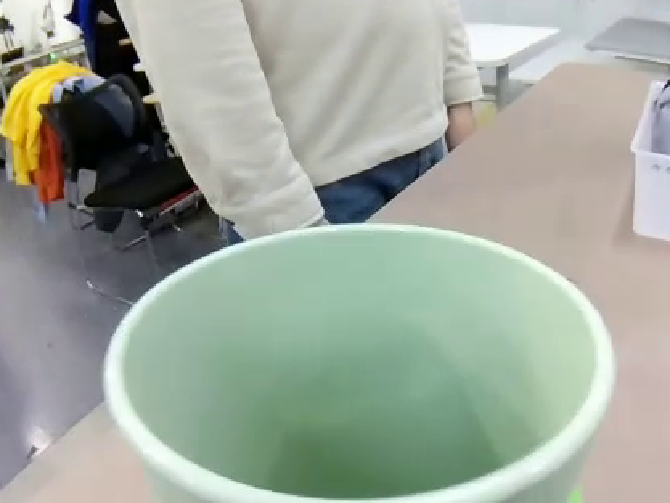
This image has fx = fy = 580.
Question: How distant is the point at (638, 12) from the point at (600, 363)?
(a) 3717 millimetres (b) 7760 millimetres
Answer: (a) 3717 millimetres

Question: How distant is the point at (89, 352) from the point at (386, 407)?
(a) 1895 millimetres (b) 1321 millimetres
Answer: (a) 1895 millimetres

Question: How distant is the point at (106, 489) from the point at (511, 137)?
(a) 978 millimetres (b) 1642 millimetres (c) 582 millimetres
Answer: (c) 582 millimetres

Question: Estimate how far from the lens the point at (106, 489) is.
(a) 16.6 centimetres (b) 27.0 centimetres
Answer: (b) 27.0 centimetres

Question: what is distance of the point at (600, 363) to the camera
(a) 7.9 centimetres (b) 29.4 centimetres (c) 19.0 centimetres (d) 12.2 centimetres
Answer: (a) 7.9 centimetres

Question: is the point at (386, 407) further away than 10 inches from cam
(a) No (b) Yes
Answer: (a) No

